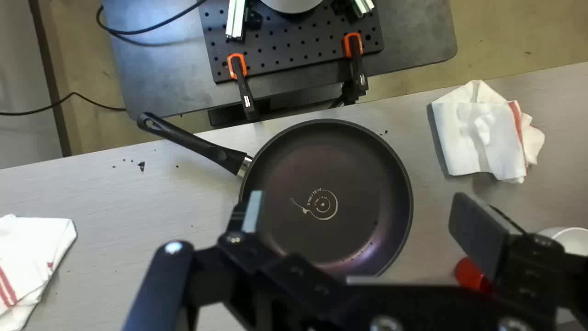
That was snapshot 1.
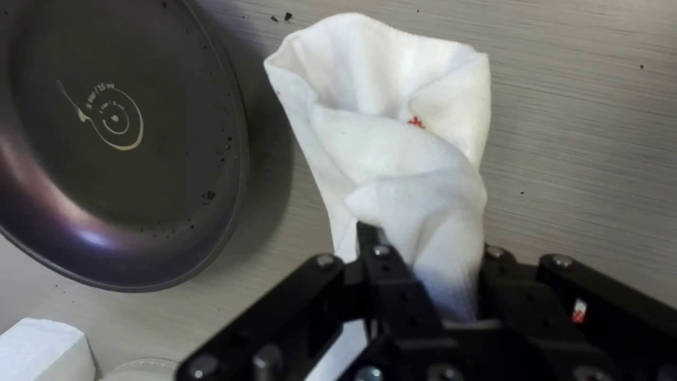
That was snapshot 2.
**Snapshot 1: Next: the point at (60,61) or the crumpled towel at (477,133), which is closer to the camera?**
the crumpled towel at (477,133)

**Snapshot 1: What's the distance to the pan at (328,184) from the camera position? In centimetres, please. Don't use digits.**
sixty-six centimetres

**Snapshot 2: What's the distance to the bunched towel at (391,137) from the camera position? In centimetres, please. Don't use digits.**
fifteen centimetres

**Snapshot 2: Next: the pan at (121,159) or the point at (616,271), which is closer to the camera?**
the point at (616,271)

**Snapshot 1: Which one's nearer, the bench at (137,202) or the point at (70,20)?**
the bench at (137,202)

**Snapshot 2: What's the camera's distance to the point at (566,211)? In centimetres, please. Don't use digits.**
twenty-nine centimetres

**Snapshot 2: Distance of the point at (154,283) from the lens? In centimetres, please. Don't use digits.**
thirty-five centimetres

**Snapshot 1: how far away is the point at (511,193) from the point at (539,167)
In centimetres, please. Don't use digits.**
eight centimetres

